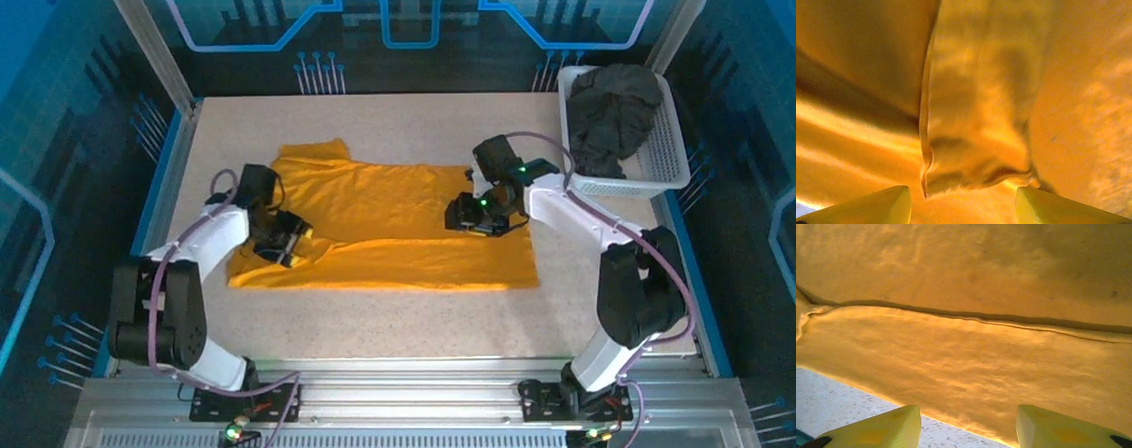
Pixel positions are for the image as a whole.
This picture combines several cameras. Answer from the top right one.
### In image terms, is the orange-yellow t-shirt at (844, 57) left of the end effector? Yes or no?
Yes.

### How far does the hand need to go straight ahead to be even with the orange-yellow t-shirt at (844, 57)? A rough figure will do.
0.02 metres.

